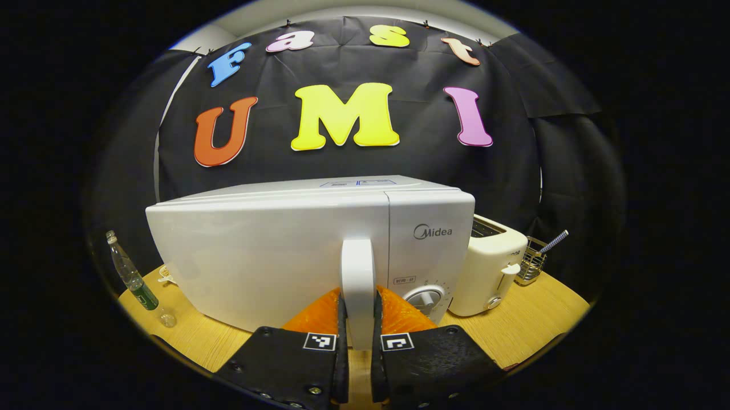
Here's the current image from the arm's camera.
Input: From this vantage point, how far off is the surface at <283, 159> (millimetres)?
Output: Roughly 508 millimetres.
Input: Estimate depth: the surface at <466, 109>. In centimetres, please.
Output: Maybe 50 centimetres.
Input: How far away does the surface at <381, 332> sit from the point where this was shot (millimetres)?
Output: Depth: 73 millimetres.
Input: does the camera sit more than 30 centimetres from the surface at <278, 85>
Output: Yes.
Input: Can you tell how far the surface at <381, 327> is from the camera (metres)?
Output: Looks like 0.08 metres.
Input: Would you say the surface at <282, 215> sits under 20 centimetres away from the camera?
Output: Yes.
